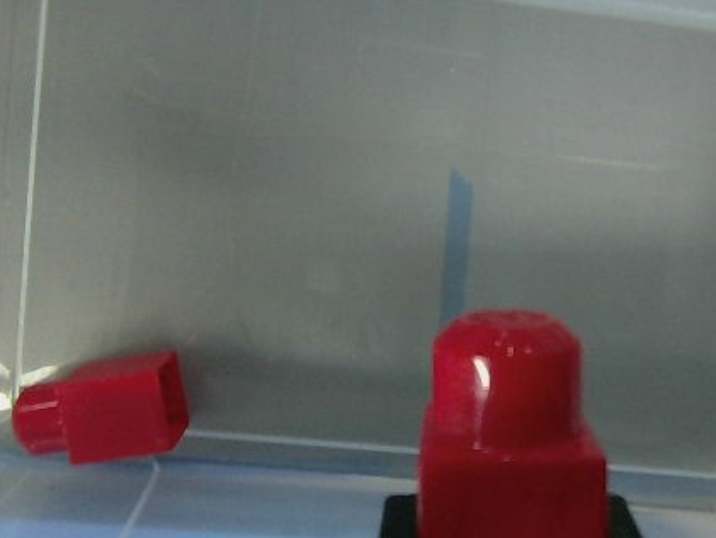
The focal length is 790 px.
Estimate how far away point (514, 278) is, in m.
0.326
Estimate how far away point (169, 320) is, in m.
0.313
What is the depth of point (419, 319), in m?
0.324
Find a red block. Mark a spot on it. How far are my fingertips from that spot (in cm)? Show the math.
Where the fingertips would meet: pixel (512, 534), depth ≈ 16.0 cm
Red block: pixel (512, 516), depth ≈ 13.9 cm
Forward = object depth - fingertip depth = 13.9 - 16.0 = -2.1 cm
Right of the fingertips ≈ -0.2 cm
Down from the fingertips ≈ -1.1 cm
Straight-line distance = sqrt(forward^2 + right^2 + down^2) = sqrt((-2.1)^2 + (-0.2)^2 + (-1.1)^2) = 2.4 cm
